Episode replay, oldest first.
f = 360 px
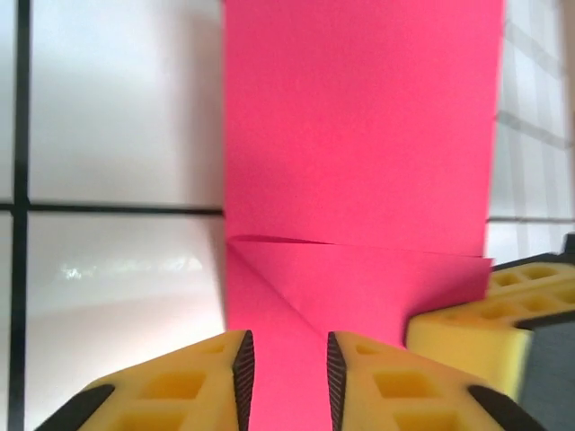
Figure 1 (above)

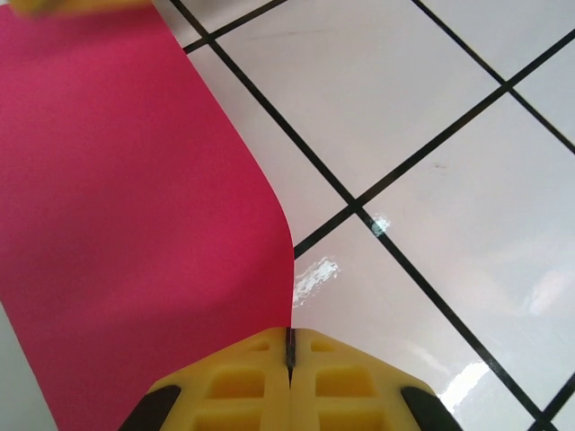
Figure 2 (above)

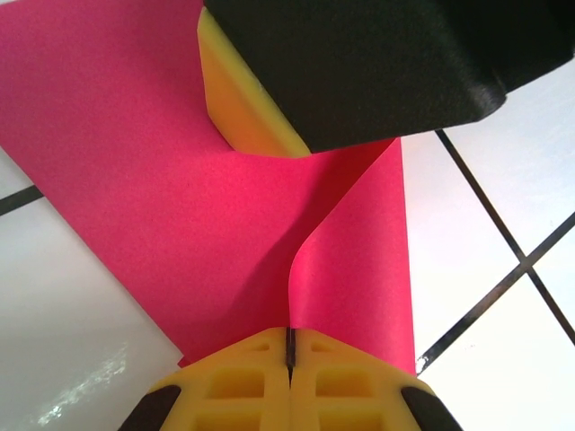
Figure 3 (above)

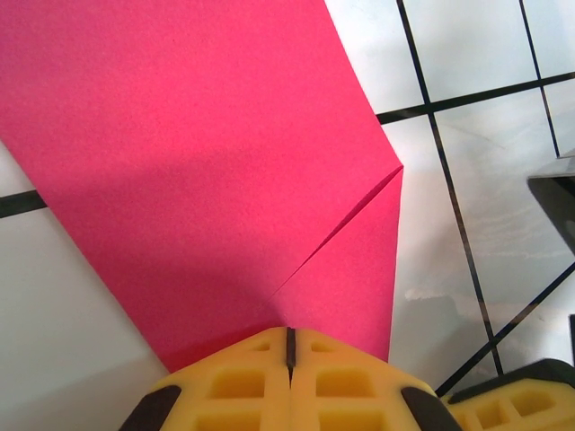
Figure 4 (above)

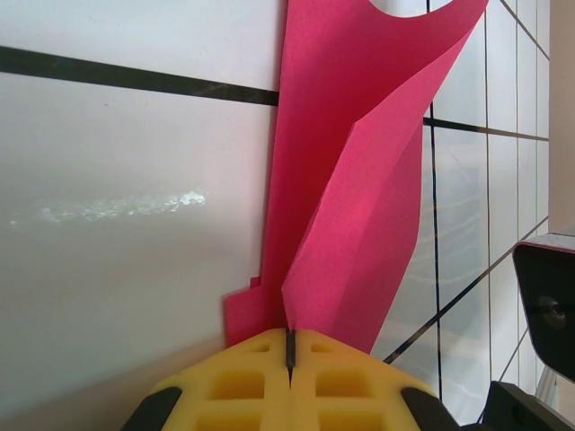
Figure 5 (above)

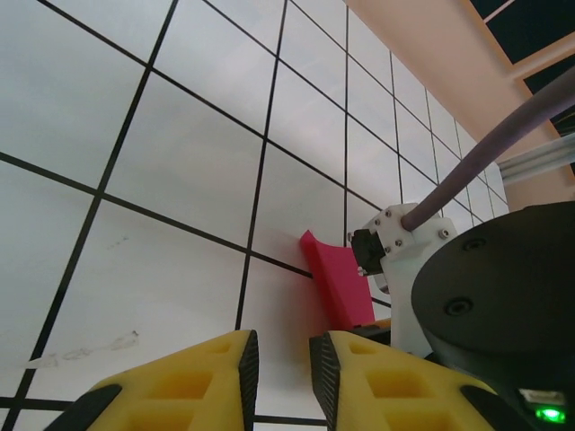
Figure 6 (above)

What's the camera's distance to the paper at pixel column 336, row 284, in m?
0.280 m
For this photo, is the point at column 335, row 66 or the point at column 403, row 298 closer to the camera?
The point at column 403, row 298
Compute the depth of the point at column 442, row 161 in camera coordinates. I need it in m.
0.544 m
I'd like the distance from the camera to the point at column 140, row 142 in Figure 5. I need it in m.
0.070 m
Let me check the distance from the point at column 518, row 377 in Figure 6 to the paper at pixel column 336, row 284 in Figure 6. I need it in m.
0.213 m
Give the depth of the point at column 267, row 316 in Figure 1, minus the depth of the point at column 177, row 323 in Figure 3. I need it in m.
0.049 m
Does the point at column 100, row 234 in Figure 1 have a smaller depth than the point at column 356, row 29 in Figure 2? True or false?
True
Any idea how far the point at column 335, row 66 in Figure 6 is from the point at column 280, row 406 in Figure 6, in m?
0.351 m
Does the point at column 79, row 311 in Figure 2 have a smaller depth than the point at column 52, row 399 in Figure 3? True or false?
False
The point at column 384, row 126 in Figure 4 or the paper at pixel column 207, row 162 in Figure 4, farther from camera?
The point at column 384, row 126 in Figure 4
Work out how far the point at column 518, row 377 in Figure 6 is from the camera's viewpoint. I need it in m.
0.068 m
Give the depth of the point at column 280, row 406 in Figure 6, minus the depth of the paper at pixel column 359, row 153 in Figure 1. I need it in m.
0.100 m
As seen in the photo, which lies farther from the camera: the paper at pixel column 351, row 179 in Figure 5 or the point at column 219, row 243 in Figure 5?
The paper at pixel column 351, row 179 in Figure 5
